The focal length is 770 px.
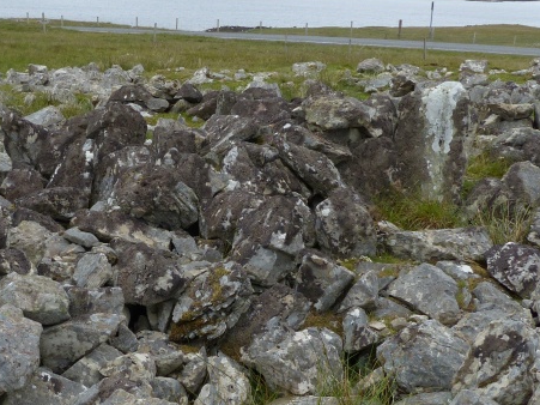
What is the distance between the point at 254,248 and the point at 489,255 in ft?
9.86

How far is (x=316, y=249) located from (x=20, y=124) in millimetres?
5599

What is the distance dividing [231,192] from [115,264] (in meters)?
1.93

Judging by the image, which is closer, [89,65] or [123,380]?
[123,380]

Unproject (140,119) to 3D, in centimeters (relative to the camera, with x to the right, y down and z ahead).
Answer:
(-198, -126, 1177)

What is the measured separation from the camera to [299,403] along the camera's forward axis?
6694mm

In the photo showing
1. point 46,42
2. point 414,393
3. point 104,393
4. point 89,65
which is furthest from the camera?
point 46,42

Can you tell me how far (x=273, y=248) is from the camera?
892 centimetres

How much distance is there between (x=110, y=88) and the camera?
71.4ft

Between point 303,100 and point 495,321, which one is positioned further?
point 303,100

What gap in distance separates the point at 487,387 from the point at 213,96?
10.8 metres

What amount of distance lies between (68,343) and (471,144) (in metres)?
8.72

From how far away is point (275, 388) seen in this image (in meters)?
7.41

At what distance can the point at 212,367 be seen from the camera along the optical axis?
290 inches

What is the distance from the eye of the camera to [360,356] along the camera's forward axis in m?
8.01

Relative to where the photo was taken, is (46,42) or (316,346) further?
(46,42)

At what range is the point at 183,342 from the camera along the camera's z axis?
7.86 metres

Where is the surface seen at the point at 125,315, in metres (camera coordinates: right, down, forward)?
(-1.49, 1.16, 7.76)

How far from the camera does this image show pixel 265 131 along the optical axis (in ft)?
38.9

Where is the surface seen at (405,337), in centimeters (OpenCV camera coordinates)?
(134, 134, 772)

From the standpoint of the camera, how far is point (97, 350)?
725cm

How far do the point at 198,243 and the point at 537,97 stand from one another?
15.9 metres

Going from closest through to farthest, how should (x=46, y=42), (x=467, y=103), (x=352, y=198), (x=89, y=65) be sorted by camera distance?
(x=352, y=198), (x=467, y=103), (x=89, y=65), (x=46, y=42)
